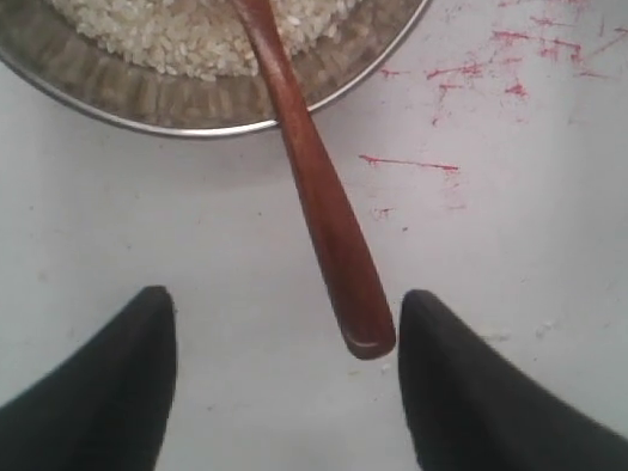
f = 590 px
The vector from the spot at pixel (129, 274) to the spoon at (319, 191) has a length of 118 mm.
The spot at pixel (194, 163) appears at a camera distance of 228 mm.
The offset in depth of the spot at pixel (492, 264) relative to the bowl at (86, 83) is 126 mm.
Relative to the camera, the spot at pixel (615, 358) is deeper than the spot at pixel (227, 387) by 47 mm.
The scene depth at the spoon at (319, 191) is 154 mm.
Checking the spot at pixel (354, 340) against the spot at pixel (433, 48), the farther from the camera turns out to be the spot at pixel (433, 48).
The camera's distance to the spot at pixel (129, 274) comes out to 239 mm.
